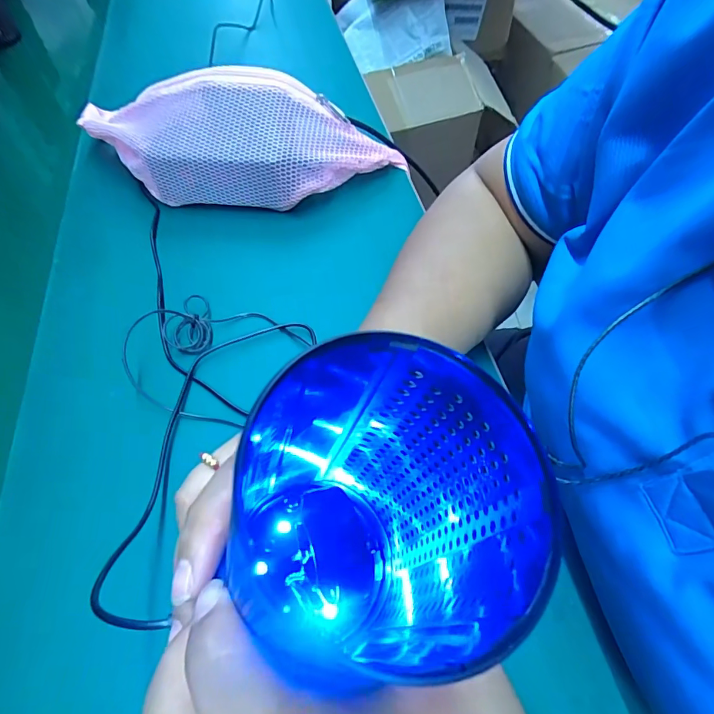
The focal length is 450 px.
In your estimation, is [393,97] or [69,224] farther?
[393,97]

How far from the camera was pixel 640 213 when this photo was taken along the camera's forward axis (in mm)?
194

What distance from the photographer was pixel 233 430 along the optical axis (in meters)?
0.316

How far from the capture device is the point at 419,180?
1.630 feet

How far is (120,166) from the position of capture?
1.537 feet

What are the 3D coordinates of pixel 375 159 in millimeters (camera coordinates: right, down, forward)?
(18, -192, 438)

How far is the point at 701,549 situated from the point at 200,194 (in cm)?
44.6

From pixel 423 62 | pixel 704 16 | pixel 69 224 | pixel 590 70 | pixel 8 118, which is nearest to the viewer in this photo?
pixel 704 16

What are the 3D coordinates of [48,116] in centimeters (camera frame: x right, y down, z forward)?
(-53.3, -41.6, 78.0)

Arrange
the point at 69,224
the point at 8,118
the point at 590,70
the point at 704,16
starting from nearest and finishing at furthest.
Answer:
the point at 704,16 → the point at 590,70 → the point at 69,224 → the point at 8,118

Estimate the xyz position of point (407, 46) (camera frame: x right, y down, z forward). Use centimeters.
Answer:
(10.0, -60.8, 88.3)

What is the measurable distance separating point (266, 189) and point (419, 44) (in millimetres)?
694

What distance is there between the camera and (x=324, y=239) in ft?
1.485

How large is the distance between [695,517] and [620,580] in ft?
0.142

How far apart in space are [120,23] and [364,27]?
438 mm

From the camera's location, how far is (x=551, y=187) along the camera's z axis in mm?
268

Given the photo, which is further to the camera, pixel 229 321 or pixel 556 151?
pixel 229 321

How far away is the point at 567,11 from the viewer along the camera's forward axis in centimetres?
112.6

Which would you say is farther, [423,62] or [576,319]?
[423,62]

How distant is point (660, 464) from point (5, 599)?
14.04 inches

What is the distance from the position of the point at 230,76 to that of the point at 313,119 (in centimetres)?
8.4

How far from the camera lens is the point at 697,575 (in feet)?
0.540

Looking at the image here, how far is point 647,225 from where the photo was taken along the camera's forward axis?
7.40 inches
